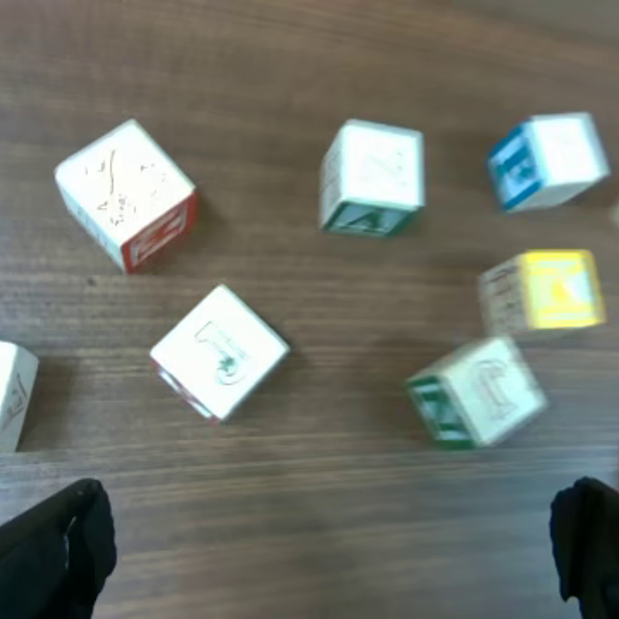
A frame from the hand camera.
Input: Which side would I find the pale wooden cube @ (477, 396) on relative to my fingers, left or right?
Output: I'd say right.
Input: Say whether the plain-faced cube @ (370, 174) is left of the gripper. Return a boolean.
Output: false
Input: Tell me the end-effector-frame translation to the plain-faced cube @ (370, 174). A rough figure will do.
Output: Go 1 cm right, 3 cm up and 13 cm forward.
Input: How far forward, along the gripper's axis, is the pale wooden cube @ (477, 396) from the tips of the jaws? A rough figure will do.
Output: Looks like 9 cm.
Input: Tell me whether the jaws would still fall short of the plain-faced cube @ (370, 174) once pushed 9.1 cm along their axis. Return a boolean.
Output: true
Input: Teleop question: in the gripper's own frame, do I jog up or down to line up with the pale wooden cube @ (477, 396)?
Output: In the gripper's own frame, the vertical direction toward the pale wooden cube @ (477, 396) is down.
